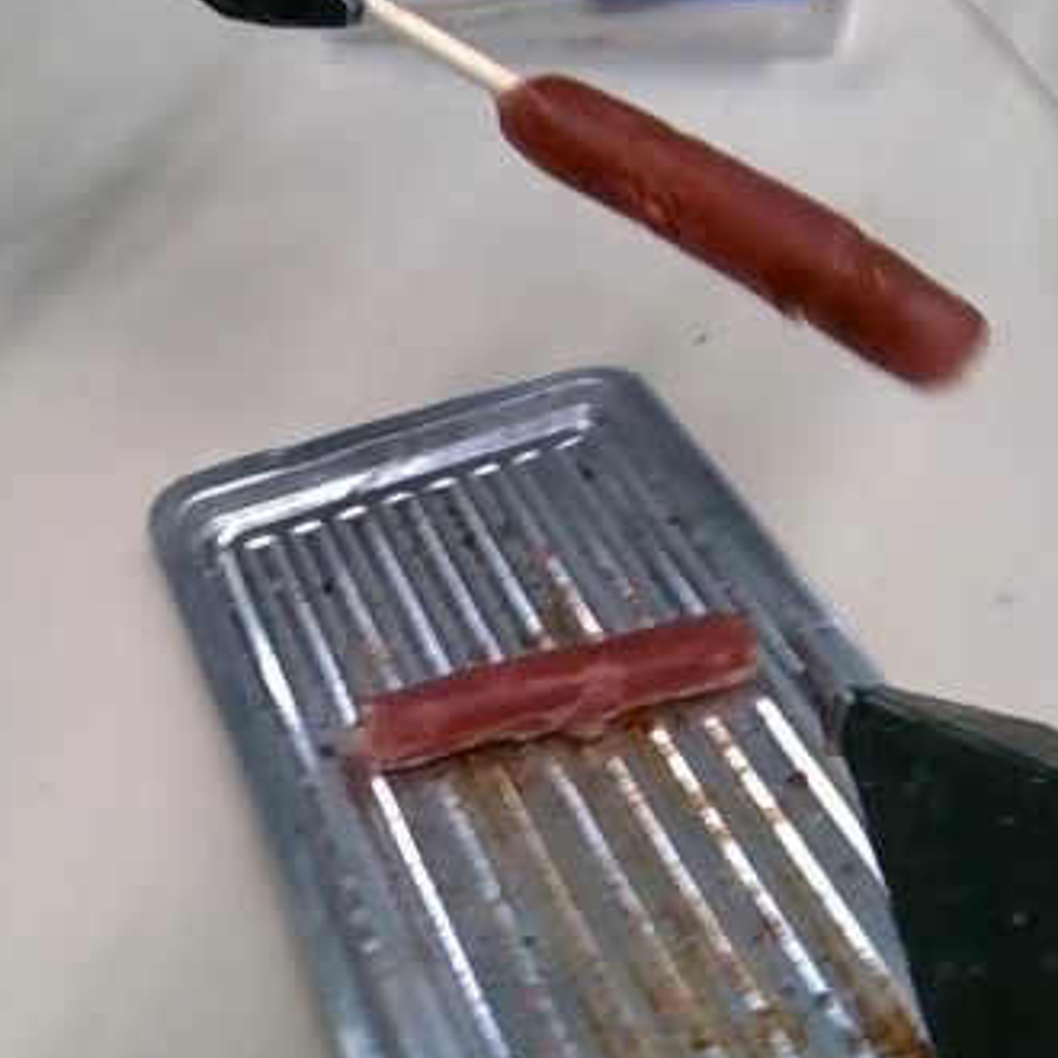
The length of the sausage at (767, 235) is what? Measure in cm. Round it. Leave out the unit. 10
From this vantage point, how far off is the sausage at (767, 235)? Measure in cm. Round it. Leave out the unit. 22
